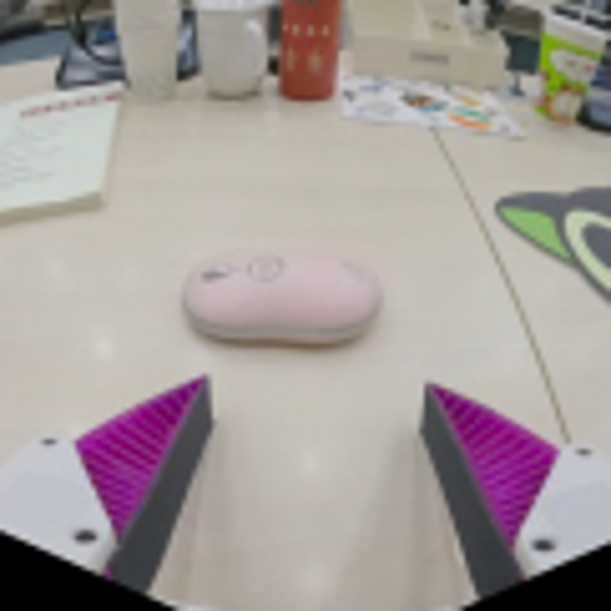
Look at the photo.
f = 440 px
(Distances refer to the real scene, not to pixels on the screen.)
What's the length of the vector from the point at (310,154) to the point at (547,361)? 257mm
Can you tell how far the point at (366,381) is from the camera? 222mm
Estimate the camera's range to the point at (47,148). 342mm
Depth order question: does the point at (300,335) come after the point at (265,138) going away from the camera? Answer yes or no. no
